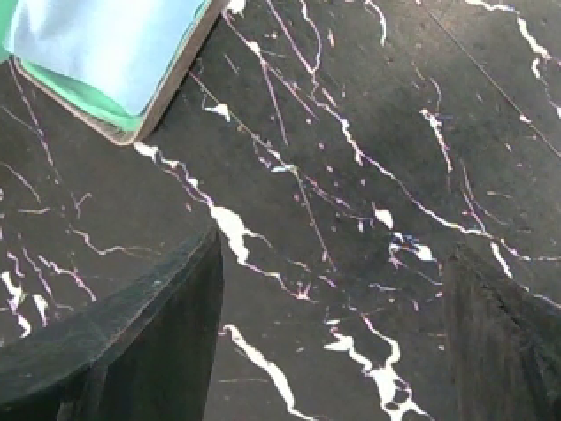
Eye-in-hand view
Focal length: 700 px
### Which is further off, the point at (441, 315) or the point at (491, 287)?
My answer is the point at (441, 315).

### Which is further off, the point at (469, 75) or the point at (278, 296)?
It's the point at (278, 296).

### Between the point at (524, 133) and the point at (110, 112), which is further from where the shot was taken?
That would be the point at (110, 112).

